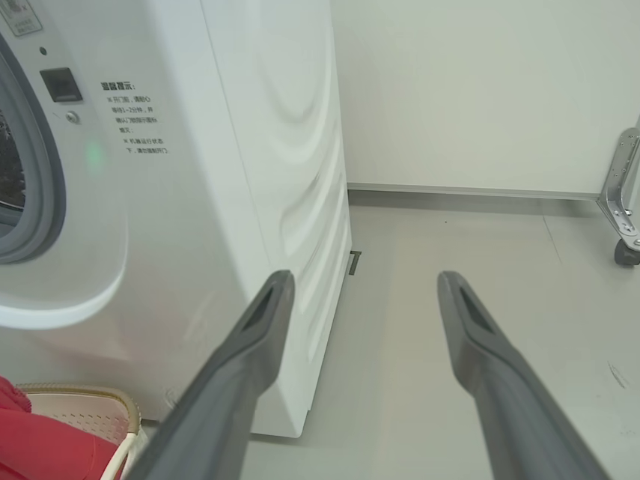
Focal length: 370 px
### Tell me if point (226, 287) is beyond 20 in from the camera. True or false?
false

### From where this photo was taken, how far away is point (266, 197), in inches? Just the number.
14.2

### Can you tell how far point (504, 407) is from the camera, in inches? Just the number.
2.5

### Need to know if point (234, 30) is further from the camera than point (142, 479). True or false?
true

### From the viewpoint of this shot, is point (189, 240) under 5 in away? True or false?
false

